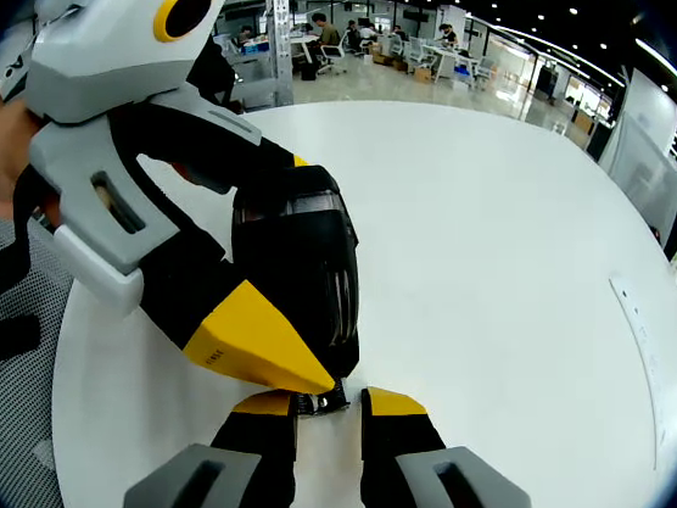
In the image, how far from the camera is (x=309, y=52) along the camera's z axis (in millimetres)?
3280

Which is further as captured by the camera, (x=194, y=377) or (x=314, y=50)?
(x=314, y=50)

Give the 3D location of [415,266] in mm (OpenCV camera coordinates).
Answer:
(56, 9, 180)

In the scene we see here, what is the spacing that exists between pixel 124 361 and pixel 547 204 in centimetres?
45.8

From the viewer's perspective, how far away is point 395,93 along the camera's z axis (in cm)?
291.8

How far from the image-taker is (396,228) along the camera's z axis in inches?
7.96

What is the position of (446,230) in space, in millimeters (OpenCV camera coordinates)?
(91, -20, 204)

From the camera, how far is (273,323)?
0.235 feet

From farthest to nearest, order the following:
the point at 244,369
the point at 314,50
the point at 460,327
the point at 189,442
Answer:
the point at 314,50, the point at 460,327, the point at 189,442, the point at 244,369

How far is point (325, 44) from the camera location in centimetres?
347.8

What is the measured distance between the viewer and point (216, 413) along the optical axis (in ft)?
0.370

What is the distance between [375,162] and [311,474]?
27.5 cm

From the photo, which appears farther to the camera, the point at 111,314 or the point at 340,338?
the point at 111,314

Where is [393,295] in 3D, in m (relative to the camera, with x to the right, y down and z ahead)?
(0.037, 0.027, 0.165)

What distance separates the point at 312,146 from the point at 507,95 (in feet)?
18.097

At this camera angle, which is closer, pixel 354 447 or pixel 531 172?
pixel 354 447

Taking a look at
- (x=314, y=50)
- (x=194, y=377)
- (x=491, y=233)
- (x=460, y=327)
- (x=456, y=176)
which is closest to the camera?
(x=194, y=377)

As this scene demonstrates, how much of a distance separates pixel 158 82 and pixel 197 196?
0.171 meters

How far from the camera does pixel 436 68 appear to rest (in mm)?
3317

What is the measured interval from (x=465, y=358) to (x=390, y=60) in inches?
206.91

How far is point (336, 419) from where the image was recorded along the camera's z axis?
0.382ft

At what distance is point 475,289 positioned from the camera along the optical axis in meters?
0.169

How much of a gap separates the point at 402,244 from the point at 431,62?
15.603ft
